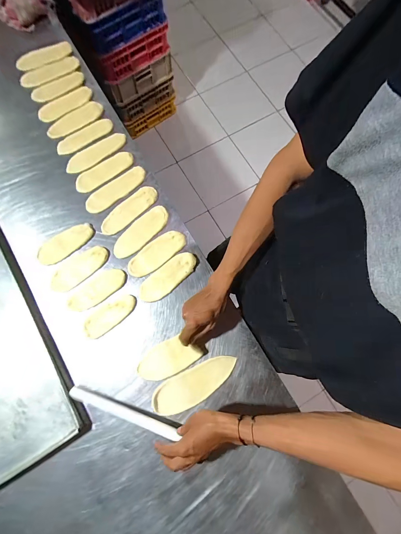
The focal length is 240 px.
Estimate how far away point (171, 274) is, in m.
0.606
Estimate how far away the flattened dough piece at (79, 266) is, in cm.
61.6
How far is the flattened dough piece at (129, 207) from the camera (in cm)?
64.2
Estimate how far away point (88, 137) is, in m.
0.684
